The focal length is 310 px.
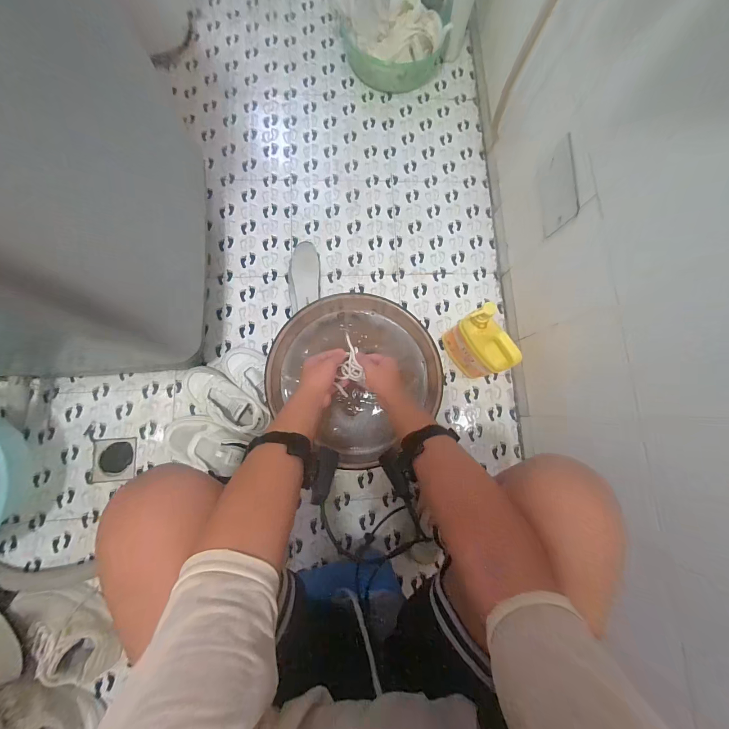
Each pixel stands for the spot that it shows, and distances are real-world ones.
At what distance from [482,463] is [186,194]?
0.933 m

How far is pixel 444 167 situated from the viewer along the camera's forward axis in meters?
0.947

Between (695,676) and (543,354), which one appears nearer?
(695,676)

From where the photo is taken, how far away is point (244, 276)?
860mm

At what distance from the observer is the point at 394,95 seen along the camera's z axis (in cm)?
96.5

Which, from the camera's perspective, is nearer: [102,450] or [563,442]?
[563,442]

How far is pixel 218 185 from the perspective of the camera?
897 mm

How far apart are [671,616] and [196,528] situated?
693mm

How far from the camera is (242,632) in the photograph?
0.756 ft

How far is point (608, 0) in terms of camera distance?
1.726 feet

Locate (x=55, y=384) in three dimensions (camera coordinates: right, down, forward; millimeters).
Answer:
(-769, 50, 768)

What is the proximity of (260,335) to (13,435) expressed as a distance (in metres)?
0.597

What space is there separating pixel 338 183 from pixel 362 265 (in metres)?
0.260

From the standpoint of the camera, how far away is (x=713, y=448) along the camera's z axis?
0.402m

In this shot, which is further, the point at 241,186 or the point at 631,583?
the point at 241,186

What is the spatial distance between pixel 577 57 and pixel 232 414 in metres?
1.029

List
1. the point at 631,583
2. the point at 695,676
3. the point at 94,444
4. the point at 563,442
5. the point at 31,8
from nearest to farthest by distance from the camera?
the point at 31,8 < the point at 695,676 < the point at 631,583 < the point at 563,442 < the point at 94,444

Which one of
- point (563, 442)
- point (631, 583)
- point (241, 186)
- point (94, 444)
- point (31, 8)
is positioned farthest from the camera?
point (241, 186)

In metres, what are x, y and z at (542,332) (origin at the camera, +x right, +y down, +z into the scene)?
(0.429, -0.076, 0.745)

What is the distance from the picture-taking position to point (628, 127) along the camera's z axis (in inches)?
19.54

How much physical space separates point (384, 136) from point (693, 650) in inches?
50.67

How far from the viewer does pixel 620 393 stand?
1.762ft

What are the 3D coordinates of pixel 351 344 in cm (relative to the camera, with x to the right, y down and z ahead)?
(-2.7, -4.2, 62.8)
